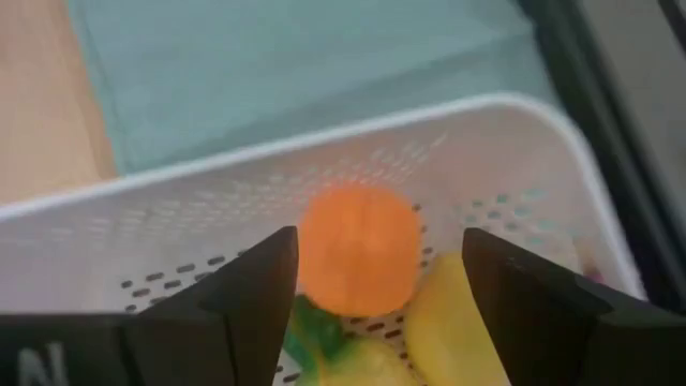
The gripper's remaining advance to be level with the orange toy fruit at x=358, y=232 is 2.0 cm.
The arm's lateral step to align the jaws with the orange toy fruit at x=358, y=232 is 0.4 cm to the left.
